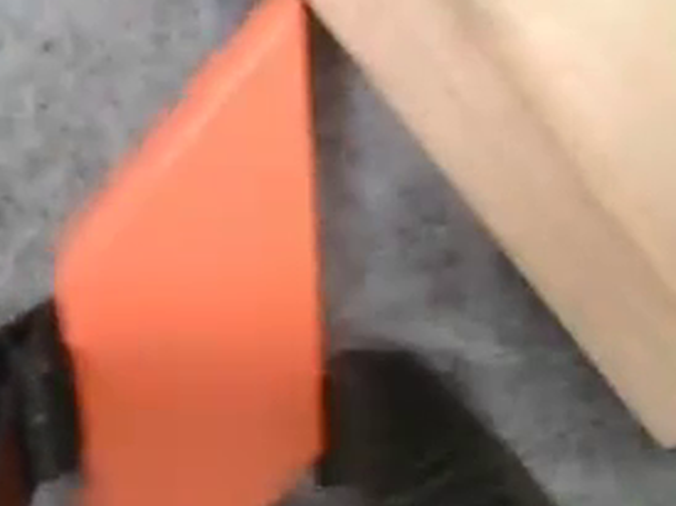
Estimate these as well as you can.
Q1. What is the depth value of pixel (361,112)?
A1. 11.1 cm

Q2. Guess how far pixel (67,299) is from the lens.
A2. 10.4 cm

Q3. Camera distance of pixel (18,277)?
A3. 11.1 cm

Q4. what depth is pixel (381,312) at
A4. 12.0 cm

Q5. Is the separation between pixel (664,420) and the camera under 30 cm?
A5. Yes

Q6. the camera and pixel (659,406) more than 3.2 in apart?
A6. Yes

